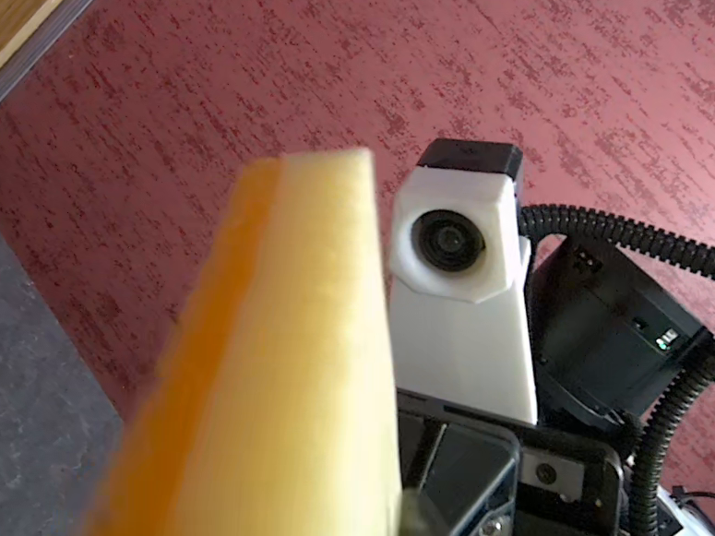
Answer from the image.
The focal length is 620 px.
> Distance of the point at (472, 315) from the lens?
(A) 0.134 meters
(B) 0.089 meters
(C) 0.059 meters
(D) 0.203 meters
(D)
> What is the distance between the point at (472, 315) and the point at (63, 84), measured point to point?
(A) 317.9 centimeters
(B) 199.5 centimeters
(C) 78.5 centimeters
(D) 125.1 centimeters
(C)
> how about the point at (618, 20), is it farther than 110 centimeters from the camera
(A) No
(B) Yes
(A)
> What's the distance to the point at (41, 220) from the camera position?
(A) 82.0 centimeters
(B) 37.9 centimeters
(A)
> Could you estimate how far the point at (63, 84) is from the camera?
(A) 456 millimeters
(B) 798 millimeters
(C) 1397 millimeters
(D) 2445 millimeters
(B)
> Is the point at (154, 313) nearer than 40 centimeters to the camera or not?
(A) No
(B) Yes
(A)
